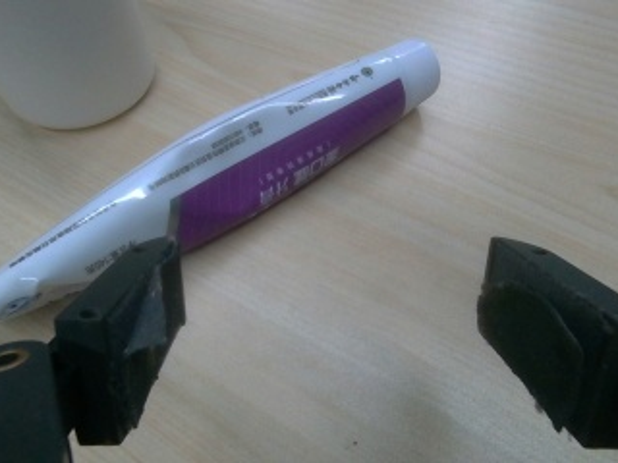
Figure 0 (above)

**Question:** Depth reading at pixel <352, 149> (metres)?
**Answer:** 0.171

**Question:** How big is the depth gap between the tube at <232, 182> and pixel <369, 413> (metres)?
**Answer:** 0.021

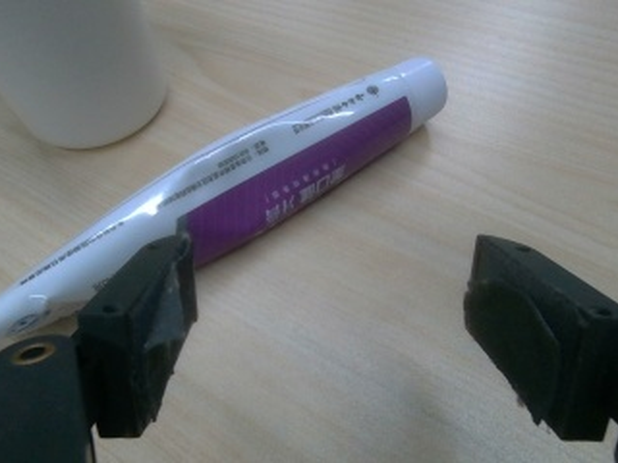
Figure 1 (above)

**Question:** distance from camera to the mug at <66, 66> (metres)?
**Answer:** 0.160

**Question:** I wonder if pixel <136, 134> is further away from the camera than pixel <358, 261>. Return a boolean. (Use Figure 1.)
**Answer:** true

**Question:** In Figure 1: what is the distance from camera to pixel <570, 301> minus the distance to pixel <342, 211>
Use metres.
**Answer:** -0.101

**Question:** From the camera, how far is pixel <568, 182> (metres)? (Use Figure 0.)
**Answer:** 0.172

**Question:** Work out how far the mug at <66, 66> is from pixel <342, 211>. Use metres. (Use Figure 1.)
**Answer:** 0.123

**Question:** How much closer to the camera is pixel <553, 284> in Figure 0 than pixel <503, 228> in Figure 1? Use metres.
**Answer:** 0.088

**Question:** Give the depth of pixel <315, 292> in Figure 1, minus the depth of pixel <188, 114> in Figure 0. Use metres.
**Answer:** -0.045

